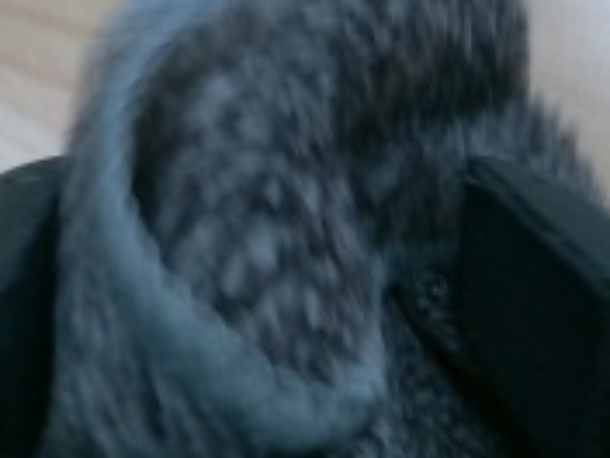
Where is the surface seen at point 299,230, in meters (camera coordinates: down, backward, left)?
(0.000, -0.083, 0.001)

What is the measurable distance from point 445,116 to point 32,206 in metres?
0.059

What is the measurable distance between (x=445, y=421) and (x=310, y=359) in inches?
0.98

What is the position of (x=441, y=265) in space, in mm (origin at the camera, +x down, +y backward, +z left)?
(5, -109, -19)

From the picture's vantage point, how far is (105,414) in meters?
0.076

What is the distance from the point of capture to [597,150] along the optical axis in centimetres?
15.4

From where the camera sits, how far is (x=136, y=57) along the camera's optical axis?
0.086 m

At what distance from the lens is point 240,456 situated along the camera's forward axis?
0.256ft

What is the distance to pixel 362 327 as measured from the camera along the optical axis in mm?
86

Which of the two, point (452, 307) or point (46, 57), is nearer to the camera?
point (452, 307)

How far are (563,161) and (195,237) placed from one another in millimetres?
70

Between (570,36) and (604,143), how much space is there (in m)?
0.028

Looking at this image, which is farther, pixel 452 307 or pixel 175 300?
pixel 452 307

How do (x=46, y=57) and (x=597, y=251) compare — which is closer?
(x=597, y=251)

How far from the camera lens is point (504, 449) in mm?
95

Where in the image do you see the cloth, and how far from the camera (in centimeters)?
(306,185), 8.5 centimeters

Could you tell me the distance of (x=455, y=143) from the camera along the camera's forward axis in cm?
11.0

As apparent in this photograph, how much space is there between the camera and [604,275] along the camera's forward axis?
0.076m
